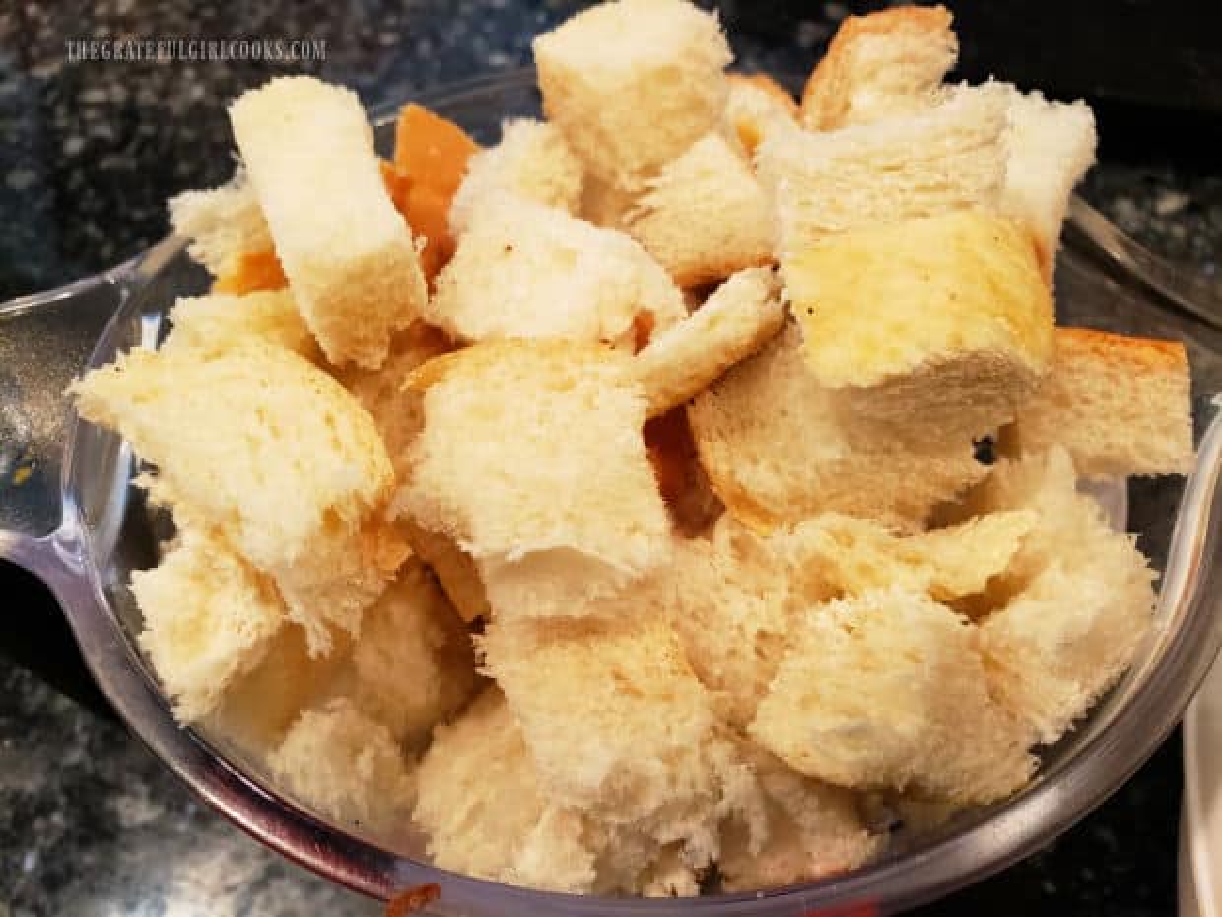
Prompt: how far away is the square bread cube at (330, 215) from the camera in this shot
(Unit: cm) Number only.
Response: 22.2

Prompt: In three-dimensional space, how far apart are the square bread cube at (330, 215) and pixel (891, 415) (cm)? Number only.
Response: 7.2

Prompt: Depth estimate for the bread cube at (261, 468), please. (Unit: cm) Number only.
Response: 20.5

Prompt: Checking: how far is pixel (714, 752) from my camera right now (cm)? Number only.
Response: 20.4

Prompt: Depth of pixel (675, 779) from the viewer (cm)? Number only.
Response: 20.0

